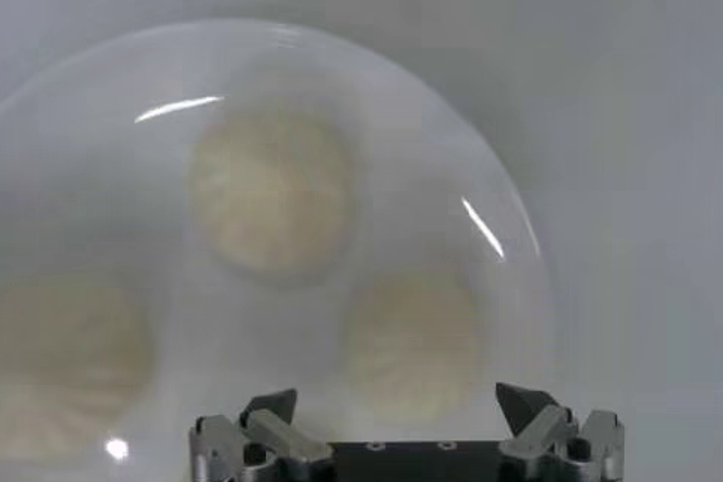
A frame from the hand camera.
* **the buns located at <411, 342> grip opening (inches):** 3.2
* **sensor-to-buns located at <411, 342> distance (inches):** 11.1
